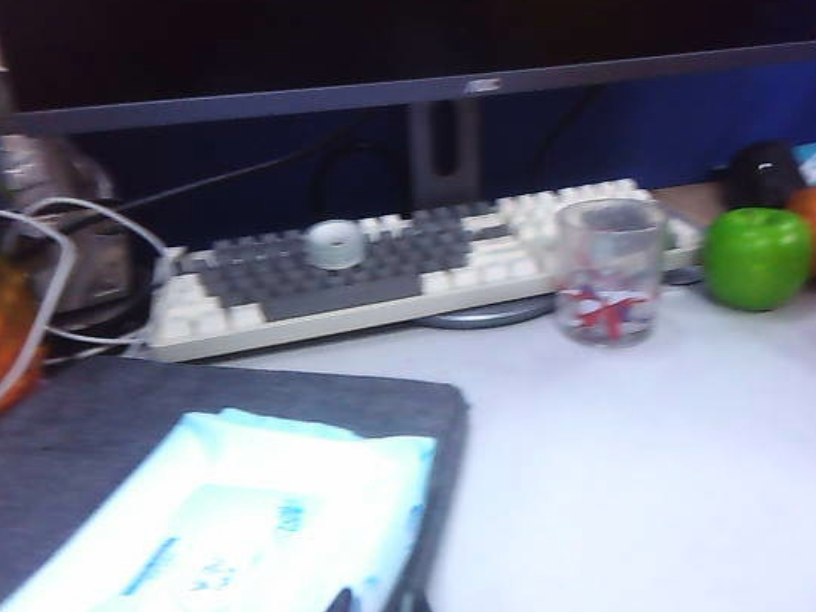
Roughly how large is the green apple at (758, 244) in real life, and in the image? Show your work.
Real size ≈ 7.9 cm
Endpoints: (758, 208), (758, 309)
Size in the image = 309 − 208 = 101 px
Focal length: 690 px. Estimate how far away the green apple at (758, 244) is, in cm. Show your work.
Depth = focal length × real size ÷ size in the image = 690 × 7.9 ÷ 101 = 54.0 cm
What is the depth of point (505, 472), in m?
0.39
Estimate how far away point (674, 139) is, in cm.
73.3
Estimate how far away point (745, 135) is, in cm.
75.5
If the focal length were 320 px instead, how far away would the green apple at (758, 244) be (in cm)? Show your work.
Depth = focal length × real size ÷ size in the image = 320 × 7.9 ÷ 101 = 25.0 cm
